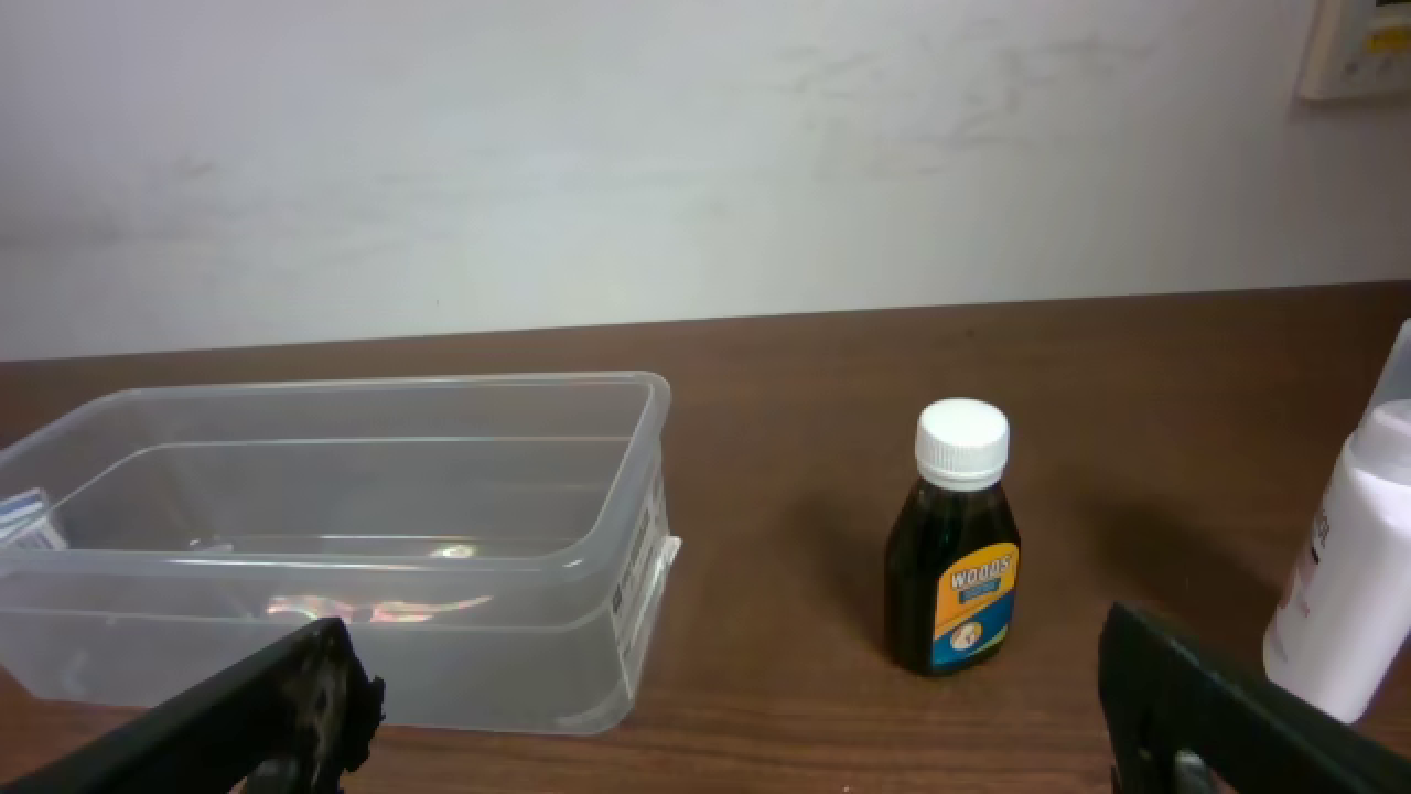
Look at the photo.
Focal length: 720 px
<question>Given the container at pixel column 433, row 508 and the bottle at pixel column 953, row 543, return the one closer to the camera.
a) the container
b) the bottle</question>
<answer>b)</answer>
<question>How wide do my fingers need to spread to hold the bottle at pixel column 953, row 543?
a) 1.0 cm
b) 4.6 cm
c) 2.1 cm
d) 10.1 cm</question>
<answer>b)</answer>
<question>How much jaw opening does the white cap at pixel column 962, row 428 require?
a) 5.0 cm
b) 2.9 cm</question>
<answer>b)</answer>
